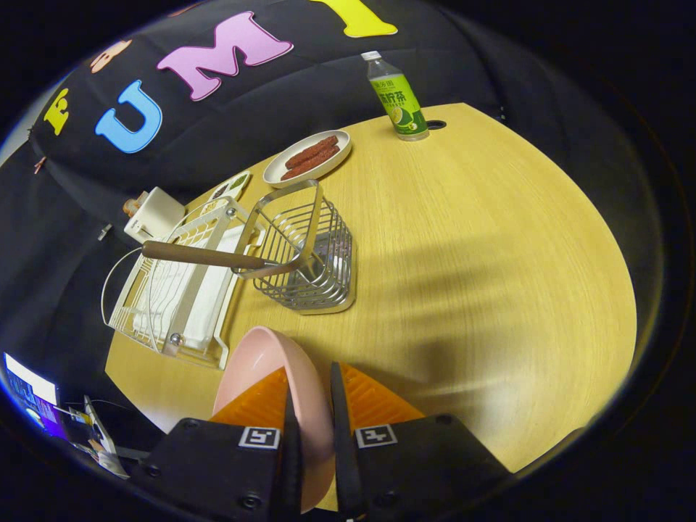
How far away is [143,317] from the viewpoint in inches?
15.03

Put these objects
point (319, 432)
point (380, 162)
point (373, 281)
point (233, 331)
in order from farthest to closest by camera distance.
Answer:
point (380, 162) > point (233, 331) > point (373, 281) > point (319, 432)

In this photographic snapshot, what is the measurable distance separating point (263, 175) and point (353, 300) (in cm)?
36.8

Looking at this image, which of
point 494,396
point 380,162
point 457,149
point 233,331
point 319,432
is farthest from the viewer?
point 380,162

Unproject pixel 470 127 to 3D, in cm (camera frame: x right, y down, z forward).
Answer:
(23.9, -28.3, 33.0)

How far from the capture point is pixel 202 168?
639mm

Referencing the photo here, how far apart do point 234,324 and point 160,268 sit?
15.66 inches

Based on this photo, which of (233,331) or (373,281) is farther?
(233,331)

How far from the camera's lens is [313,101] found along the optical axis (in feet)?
1.661

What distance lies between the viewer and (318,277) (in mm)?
195

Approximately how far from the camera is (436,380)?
158 millimetres

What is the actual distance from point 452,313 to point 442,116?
46.8 cm

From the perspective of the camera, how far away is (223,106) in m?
0.466

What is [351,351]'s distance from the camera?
20.2 cm

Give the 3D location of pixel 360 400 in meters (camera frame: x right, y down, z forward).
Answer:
(0.008, 0.075, 0.094)

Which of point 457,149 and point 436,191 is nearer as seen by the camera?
point 436,191

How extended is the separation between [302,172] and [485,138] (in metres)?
0.341

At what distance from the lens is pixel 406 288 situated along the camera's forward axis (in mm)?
219

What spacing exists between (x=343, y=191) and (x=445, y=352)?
0.947 feet

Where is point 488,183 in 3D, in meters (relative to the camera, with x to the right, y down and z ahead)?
(0.182, -0.114, 0.250)

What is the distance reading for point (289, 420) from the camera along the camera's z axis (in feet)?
0.245

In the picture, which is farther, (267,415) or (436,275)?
(436,275)

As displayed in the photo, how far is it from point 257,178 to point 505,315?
58.7cm
